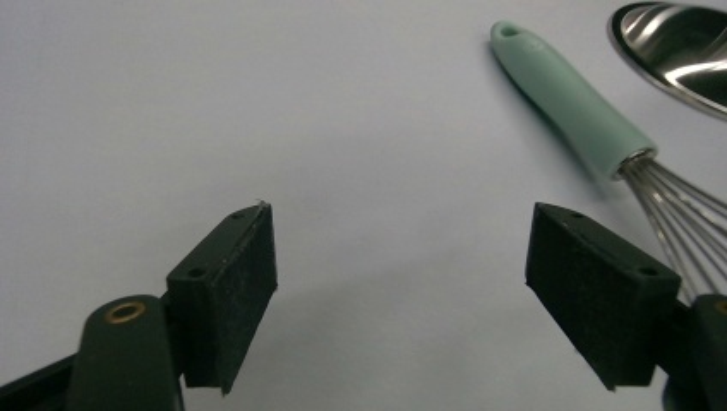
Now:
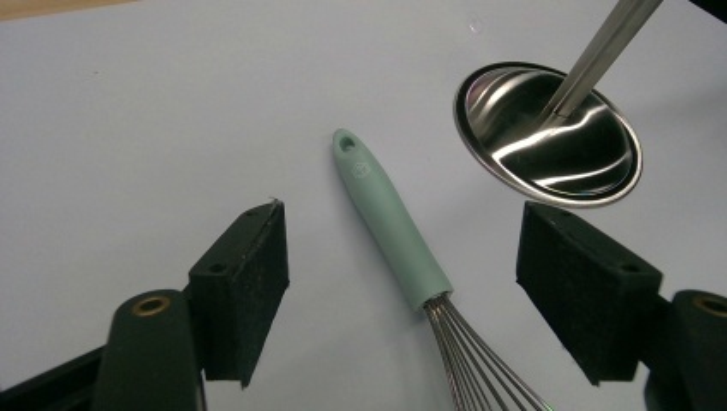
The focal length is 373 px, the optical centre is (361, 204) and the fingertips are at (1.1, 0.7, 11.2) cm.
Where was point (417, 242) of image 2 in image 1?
[603, 108]
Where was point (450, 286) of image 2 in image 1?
[651, 143]
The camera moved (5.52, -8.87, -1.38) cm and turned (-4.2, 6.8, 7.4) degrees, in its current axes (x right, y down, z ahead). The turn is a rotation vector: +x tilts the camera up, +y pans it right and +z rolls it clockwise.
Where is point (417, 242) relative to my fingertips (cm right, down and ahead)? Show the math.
Same point in image 1: (603, 108)
Lens distortion: small
With the camera's turn undone = (603, 108) rotated by (4.2, -6.8, -7.4) degrees = (534, 59)
Parallax in y = 59 - 242 = -183 px
Pixels from centre = 59 - 204 = -145 px
Depth = (focal length * move down - pixels from centre * move ahead) / parallax = (373 * (-8.87) - (-145) * (-1.38)) / (-183) = (-3308.51 - 200.1) / (-183) = -3508.61 / (-183) = 19.2 cm
Right of the camera = (x - centre x) * depth / focal length = (417 - 361) * 19.2 / 373 = 2.9 cm
Down from the camera = (y - centre y) * depth / focal length = (242 - 204) * 19.2 / 373 = 2.0 cm
Offset = (right, down, depth) - fingertips = (2.9, 2.0, 19.2) - (1.1, 0.7, 11.2) = (1.8, 1.3, 8.0) cm
Between the fingers? no
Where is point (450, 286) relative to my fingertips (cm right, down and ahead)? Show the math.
Same point in image 1: (651, 143)
Lens distortion: small
With the camera's turn undone = (651, 143) rotated by (4.2, -6.8, -7.4) degrees = (579, 88)
Parallax in y = 88 - 286 = -198 px
Pixels from centre = 88 - 204 = -116 px
Depth = (focal length * move down - pixels from centre * move ahead) / parallax = (373 * (-8.87) - (-116) * (-1.38)) / (-198) = (-3308.51 - 160.08) / (-198) = -3468.59 / (-198) = 17.5 cm
Right of the camera = (x - centre x) * depth / focal length = (450 - 361) * 17.5 / 373 = 4.2 cm
Down from the camera = (y - centre y) * depth / focal length = (286 - 204) * 17.5 / 373 = 3.8 cm
Offset = (right, down, depth) - fingertips = (4.2, 3.8, 17.5) - (1.1, 0.7, 11.2) = (3.1, 3.1, 6.3) cm
Between the fingers? no
